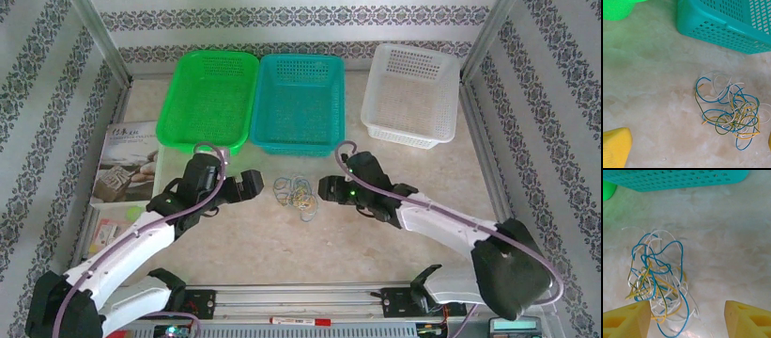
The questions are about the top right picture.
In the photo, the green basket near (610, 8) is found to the left of the gripper.
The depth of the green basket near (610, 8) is 0.16 meters.
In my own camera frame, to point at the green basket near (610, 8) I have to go up.
